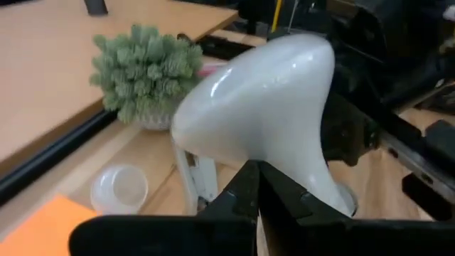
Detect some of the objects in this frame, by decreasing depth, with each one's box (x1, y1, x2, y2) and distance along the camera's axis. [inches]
- green succulent plant: [90, 25, 203, 123], 10.9 in
- clear plastic cup: [90, 165, 149, 215], 9.4 in
- orange paper: [0, 196, 96, 256], 9.0 in

